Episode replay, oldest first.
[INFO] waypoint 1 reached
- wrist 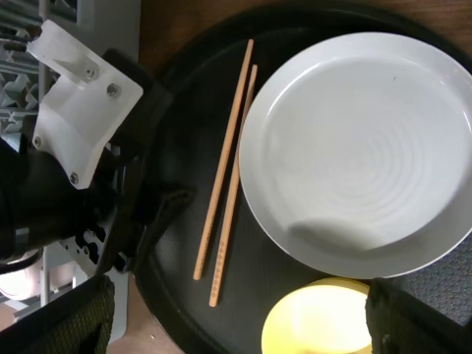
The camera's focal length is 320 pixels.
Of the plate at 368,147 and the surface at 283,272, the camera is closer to the plate at 368,147.
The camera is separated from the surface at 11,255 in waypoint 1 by 0.164 m.
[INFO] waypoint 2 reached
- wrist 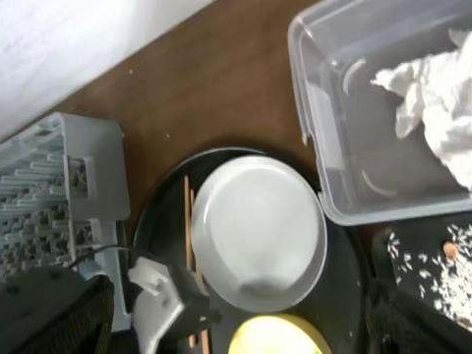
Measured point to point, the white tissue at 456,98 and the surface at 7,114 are 0.782 m apart.
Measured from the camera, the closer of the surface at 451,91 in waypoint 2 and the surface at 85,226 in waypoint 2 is the surface at 451,91 in waypoint 2.
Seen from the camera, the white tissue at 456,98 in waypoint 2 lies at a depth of 0.267 m.
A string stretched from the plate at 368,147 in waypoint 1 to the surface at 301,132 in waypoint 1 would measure 0.056 m.
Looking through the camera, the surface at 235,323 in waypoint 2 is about 0.413 m away.
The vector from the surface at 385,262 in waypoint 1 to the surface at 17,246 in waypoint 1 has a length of 0.247 m.
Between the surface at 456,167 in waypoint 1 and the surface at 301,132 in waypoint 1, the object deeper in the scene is the surface at 301,132 in waypoint 1.
